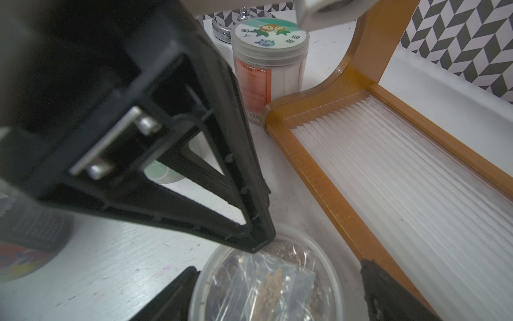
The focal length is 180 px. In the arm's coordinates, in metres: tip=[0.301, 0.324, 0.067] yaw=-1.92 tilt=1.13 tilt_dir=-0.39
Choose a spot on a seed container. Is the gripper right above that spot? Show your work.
Seed container: at (265, 290)
Where the gripper would land: (275, 270)
Gap right in the picture ≈ -0.005 m
Gap up in the picture ≈ -0.009 m
Picture right, in the arm's axes = (cos(yaw), sin(yaw)) = (cos(-1.92), sin(-1.92)) = (-0.342, -0.940)
Picture up, in the arm's axes = (-sin(yaw), cos(yaw)) = (0.940, -0.342)
Move = gap right * picture right + gap up * picture up = -0.005 * (-0.342, -0.940) + (-0.009) * (0.940, -0.342) = (-0.007, 0.008) m
Target = tip + move = (0.301, 0.324) + (-0.007, 0.008) = (0.294, 0.332) m
Distance to move = sqrt((-0.007)^2 + 0.008^2) = 0.011 m
Lined up (within 0.02 m)? 0.011 < 0.02, so yes
